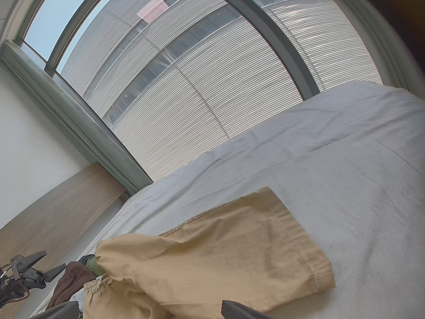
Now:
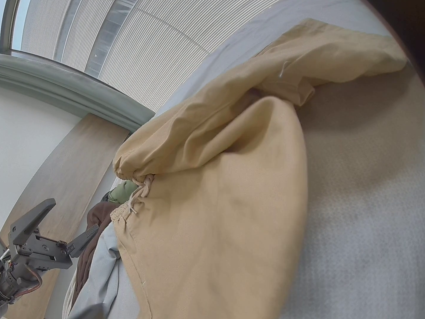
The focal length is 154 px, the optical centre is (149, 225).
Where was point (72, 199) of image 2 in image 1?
[58, 238]
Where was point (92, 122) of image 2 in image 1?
[97, 171]
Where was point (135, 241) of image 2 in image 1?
[95, 312]
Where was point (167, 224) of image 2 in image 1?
[113, 314]
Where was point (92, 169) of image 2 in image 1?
[83, 216]
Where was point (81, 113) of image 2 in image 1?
[91, 159]
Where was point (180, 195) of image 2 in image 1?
[124, 302]
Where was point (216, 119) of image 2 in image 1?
[138, 291]
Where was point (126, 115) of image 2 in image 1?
[126, 176]
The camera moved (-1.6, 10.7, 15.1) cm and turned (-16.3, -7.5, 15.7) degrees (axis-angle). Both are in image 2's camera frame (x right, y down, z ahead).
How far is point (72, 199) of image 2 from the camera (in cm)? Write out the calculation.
Match in image 1: (58, 238)
Lens distortion: too large to triangulate
Estimated depth ~ 84.3 cm
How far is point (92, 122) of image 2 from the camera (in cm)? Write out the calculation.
Match in image 1: (97, 171)
Lens distortion: too large to triangulate
Estimated depth ~ 104.0 cm
